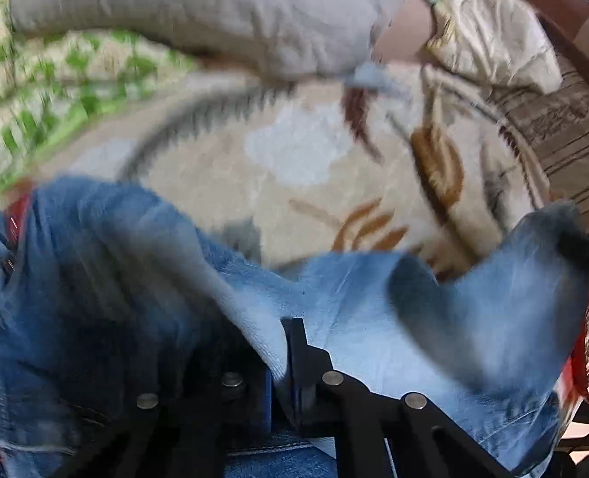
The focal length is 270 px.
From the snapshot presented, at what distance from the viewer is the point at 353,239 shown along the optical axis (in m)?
0.200

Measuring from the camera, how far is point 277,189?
20.5cm

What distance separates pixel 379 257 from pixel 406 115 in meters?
0.228

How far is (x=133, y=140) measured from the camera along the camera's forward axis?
20.5 centimetres

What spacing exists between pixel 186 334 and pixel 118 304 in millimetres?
37

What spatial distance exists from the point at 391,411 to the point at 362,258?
0.350ft

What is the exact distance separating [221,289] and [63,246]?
0.085 m

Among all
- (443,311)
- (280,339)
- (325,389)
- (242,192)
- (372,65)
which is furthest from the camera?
(372,65)

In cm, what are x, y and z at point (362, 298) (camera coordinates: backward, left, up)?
(-14.6, -3.8, -3.3)

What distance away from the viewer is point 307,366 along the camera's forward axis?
8.1 cm

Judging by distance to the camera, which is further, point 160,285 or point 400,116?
point 400,116

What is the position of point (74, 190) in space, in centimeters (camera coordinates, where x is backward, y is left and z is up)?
(-10.2, 11.1, 2.7)

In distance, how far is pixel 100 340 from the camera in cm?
10.1

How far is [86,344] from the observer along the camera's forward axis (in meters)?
0.097

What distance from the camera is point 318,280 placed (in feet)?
0.484

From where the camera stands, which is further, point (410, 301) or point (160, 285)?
point (410, 301)

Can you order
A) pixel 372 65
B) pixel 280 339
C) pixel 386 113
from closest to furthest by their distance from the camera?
1. pixel 280 339
2. pixel 386 113
3. pixel 372 65

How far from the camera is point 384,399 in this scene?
6.9 centimetres

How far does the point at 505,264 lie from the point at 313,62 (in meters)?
0.264

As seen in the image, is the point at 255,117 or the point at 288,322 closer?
the point at 288,322

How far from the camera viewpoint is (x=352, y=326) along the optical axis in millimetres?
135

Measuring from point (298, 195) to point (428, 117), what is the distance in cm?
24.7

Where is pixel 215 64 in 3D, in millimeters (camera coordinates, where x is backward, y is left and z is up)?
(-277, 93, 220)
